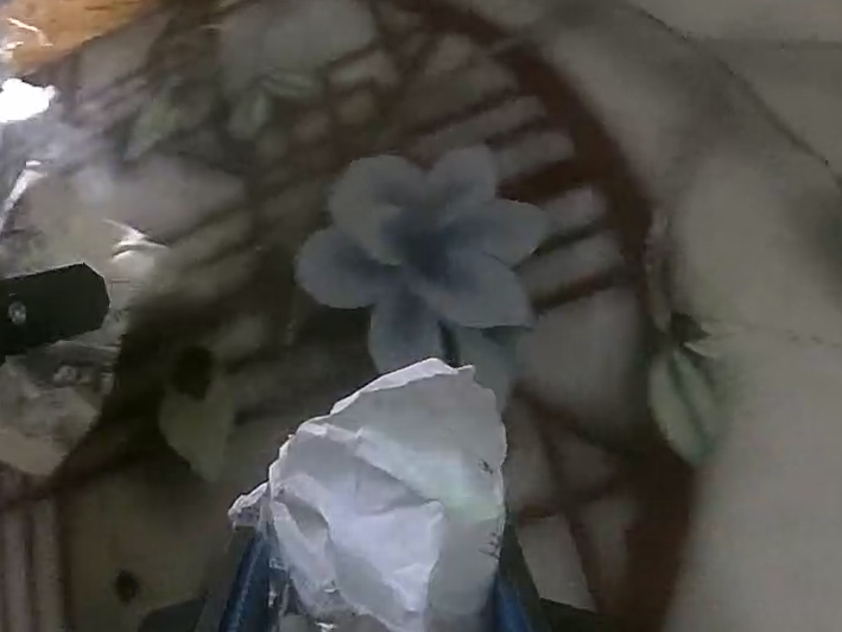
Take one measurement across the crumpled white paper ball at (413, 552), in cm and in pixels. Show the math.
Real size ≈ 3.5 cm
Edge pixels: (273, 552), (498, 552)
Apparent size = 498 - 273 = 225 px
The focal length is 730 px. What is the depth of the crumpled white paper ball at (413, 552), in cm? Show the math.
Depth = focal length * real size / apparent size = 730 * 3.5 / 225 = 11.4 cm
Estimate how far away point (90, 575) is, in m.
0.199
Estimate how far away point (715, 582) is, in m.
0.143
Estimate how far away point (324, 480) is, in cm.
11.6
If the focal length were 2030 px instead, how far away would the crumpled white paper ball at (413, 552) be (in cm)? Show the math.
Depth = focal length * real size / apparent size = 2030 * 3.5 / 225 = 31.6 cm
